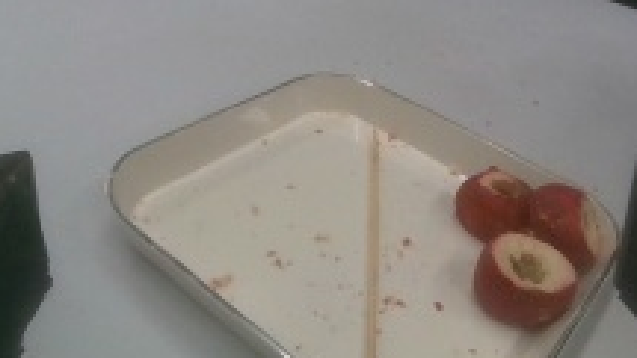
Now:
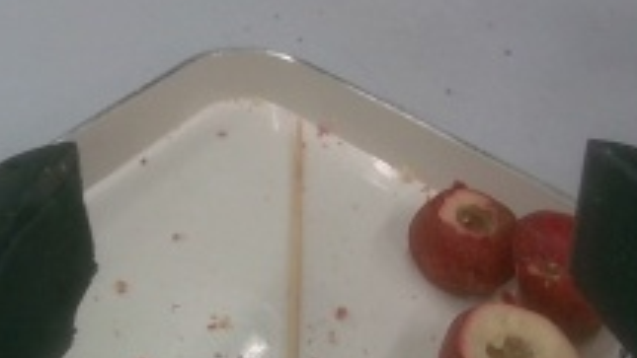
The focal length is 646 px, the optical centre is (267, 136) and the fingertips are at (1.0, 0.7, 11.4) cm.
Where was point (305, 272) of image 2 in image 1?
[381, 217]
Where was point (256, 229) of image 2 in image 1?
[345, 189]
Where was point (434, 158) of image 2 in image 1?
[476, 154]
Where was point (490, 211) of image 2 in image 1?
[515, 185]
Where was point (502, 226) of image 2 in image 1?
[522, 193]
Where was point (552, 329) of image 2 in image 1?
[556, 252]
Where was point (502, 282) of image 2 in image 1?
[522, 227]
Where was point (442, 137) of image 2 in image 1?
[485, 143]
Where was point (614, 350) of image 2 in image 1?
[601, 273]
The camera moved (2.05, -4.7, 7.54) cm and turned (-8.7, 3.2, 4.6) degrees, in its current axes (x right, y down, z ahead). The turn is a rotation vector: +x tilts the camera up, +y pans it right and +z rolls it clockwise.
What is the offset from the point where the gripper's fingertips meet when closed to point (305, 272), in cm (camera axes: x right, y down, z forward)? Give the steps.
Same point in image 1: (381, 217)
Lens distortion: small
Corrected for the turn = (381, 217) rotated by (8.7, -3.2, -4.6) degrees = (346, 110)
Shift in y = 110 − 272 = -162 px
Pixels from centre = 110 − 136 = -26 px
Depth = (focal length × move down − pixels from centre × move ahead) / shift = (646 × (-4.7) − (-26) × 7.54) / (-162) = (-3036.2 − (-196.04)) / (-162) = -2840.16 / (-162) = 17.5 cm
Right of the camera = (x − centre x) × depth / focal length = (305 − 267) × 17.5 / 646 = 1.0 cm
Down from the camera = (y − centre y) × depth / focal length = (272 − 136) × 17.5 / 646 = 3.7 cm
Offset = (right, down, depth) − fingertips = (1.0, 3.7, 17.5) − (1.0, 0.7, 11.4) = (0.0, 3.0, 6.1) cm
Is that point where the fingertips would close? no
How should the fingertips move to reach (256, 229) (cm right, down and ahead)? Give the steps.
Same point in image 1: (345, 189)
Lens distortion: small
Corrected for the turn = (345, 189) rotated by (8.7, -3.2, -4.6) degrees = (309, 86)
Shift in y = 86 − 229 = -143 px
Pixels from centre = 86 − 136 = -50 px
Depth = (focal length × move down − pixels from centre × move ahead) / shift = (646 × (-4.7) − (-50) × 7.54) / (-143) = (-3036.2 − (-377)) / (-143) = -2659.2 / (-143) = 18.6 cm
Right of the camera = (x − centre x) × depth / focal length = (256 − 267) × 18.6 / 646 = -0.3 cm
Down from the camera = (y − centre y) × depth / focal length = (229 − 136) × 18.6 / 646 = 2.7 cm
Offset = (right, down, depth) − fingertips = (-0.3, 2.7, 18.6) − (1.0, 0.7, 11.4) = (-1.3, 2.0, 7.2) cm
Is that point where the fingertips would close? no
